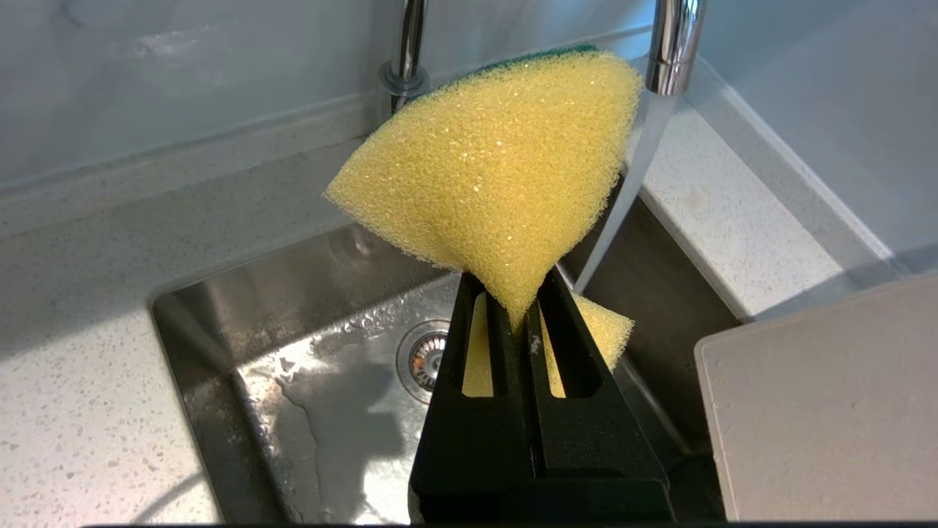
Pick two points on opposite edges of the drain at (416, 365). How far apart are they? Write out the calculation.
True size ≈ 9.2 cm
Edges: (409, 393), (428, 321)
Apparent size = √((428 − 409)² + (393 − 321)²) = 74 px
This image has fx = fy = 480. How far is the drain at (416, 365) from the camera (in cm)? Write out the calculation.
Depth = focal length × true size ÷ apparent size = 480 × 9.2 ÷ 74 = 59.7 cm
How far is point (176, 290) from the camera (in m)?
0.381
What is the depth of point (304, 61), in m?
0.396
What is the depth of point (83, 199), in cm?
39.1
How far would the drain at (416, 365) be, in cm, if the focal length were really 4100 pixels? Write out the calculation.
Depth = focal length × true size ÷ apparent size = 4100 × 9.2 ÷ 74 = 509.7 cm
